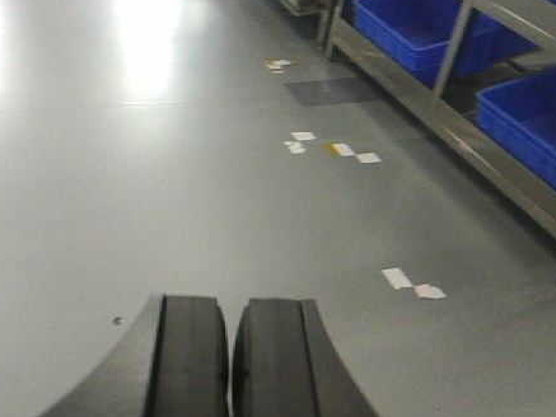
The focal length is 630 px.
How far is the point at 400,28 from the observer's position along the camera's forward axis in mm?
2380

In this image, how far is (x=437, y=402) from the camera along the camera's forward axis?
130.6 centimetres

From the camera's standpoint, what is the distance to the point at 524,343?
1478 mm

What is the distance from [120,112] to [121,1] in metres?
1.001

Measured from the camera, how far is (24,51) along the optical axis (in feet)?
7.480

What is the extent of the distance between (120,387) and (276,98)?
2247 millimetres

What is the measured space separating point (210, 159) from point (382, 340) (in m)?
0.793

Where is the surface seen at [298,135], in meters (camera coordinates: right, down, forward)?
(0.067, -0.244, 2.109)

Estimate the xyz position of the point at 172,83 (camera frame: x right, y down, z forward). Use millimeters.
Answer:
(-389, -464, 2291)

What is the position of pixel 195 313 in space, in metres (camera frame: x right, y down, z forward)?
(-0.015, 0.019, 0.114)

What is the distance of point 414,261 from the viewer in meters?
1.663

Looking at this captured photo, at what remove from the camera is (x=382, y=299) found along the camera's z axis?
1.530 m

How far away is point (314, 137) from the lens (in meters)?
2.118

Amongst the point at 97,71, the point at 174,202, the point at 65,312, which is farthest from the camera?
the point at 97,71

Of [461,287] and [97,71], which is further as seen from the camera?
[97,71]

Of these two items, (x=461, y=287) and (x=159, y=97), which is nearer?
(x=461, y=287)

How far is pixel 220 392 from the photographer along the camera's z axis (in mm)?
96

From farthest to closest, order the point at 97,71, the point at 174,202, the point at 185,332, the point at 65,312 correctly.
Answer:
the point at 97,71
the point at 174,202
the point at 65,312
the point at 185,332

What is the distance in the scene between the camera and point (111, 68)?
2.285 m

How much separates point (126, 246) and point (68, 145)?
49.2 centimetres

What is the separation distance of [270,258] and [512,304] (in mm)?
583

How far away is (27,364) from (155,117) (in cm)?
106.0

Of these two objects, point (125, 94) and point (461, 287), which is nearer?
point (461, 287)
